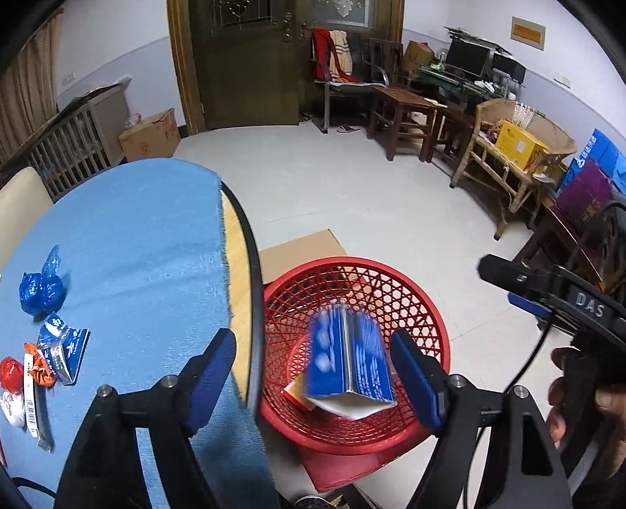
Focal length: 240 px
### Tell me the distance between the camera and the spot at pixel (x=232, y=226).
29.9 cm

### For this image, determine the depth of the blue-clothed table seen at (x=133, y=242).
28.7 cm

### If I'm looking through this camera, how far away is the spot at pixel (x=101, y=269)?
25.4 cm

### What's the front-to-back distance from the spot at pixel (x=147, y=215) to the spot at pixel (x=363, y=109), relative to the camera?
194.3 cm

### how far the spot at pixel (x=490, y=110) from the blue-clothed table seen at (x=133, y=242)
184.6 cm

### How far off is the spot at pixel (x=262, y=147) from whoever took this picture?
176.8 cm

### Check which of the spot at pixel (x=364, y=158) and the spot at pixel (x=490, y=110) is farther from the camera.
the spot at pixel (x=364, y=158)

